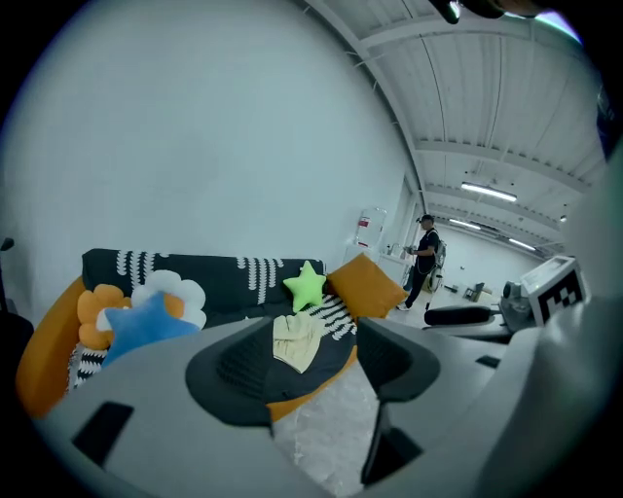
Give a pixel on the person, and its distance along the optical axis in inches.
(426, 258), 85.2 in
